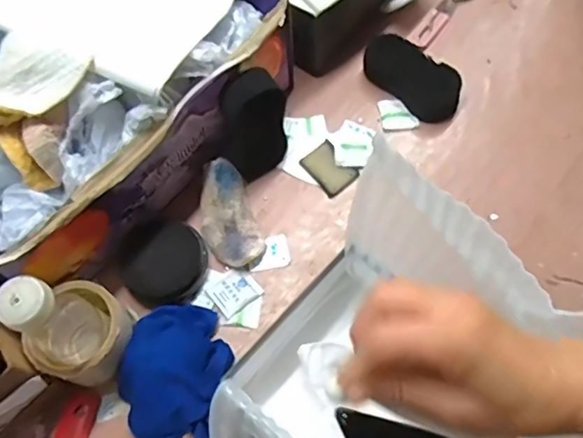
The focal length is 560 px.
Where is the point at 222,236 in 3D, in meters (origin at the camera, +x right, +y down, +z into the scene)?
(-0.076, 0.019, 0.617)

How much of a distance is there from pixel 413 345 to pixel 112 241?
1.342ft

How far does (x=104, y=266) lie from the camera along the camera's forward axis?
597mm

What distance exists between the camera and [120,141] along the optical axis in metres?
0.538

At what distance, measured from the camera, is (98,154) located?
52.8 cm

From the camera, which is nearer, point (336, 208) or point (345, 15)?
point (336, 208)

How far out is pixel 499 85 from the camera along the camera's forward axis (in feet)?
2.282

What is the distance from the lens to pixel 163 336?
543 millimetres

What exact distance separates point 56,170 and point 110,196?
54mm

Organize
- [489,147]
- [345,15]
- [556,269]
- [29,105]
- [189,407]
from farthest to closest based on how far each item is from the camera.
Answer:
1. [345,15]
2. [489,147]
3. [556,269]
4. [189,407]
5. [29,105]

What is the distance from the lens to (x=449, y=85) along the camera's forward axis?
2.191 ft

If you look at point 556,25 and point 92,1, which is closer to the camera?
point 92,1

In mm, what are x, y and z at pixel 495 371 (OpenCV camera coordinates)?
(99, 74, 272)

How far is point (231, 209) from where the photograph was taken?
2.031ft

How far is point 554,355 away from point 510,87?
1.586 feet

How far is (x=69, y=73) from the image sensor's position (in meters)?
0.490

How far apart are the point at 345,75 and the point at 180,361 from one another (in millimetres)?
420

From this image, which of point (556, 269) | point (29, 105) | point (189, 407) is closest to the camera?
point (29, 105)

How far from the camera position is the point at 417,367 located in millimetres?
279

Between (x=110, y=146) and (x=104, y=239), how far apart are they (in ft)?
0.350

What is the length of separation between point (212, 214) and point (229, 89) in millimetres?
139

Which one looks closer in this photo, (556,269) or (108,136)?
(108,136)

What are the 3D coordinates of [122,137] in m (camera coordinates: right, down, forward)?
(-0.160, -0.077, 0.528)
